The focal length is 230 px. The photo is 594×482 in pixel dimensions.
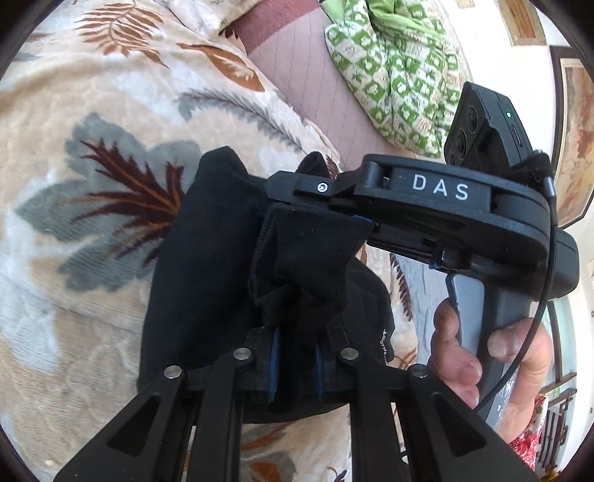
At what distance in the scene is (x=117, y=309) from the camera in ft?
0.28

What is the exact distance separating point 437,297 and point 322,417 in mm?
474

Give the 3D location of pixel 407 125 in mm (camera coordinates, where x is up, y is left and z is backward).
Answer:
(260, -233, -386)

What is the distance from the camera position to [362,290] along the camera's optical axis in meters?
0.29

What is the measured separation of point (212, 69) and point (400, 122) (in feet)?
1.25

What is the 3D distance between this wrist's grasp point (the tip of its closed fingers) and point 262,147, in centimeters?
20.4

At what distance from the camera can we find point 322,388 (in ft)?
0.21

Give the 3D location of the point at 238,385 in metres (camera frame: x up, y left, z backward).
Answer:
(-0.045, 0.019, -0.065)

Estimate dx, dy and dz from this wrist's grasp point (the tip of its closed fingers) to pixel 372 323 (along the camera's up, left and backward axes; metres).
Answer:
(-0.066, -0.103, -0.155)

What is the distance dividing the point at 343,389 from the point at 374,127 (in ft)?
1.83

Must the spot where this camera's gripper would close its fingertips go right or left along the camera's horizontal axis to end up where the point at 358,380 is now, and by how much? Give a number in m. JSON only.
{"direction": "right", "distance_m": 0.020}

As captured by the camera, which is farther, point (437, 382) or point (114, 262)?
point (114, 262)

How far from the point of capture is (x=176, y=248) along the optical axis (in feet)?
0.38

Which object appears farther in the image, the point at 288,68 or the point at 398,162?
the point at 288,68

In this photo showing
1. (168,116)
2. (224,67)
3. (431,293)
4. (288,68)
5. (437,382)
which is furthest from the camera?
(431,293)

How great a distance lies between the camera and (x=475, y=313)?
8.3cm

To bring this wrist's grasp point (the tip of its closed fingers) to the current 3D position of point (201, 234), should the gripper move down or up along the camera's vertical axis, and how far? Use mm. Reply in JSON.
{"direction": "up", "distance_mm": 43}

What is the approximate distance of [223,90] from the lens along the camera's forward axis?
0.22 m

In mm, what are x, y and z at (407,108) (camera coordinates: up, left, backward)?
(286, -226, -358)

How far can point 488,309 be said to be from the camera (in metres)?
0.08

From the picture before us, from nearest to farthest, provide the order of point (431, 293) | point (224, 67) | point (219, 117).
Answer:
point (219, 117) < point (224, 67) < point (431, 293)

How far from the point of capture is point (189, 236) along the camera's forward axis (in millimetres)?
121

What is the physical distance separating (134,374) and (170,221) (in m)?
0.10

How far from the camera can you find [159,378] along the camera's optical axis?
0.187ft

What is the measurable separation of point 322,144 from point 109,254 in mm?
462

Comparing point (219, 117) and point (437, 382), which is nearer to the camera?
point (437, 382)
